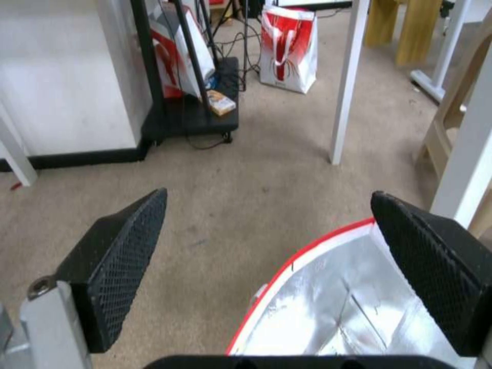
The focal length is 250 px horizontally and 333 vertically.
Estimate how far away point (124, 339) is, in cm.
58.3
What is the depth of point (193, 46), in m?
0.971
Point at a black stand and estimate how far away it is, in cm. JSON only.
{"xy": [175, 118], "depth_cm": 110.2}
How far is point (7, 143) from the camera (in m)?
0.897
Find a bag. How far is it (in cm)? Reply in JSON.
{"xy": [289, 31], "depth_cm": 128.5}
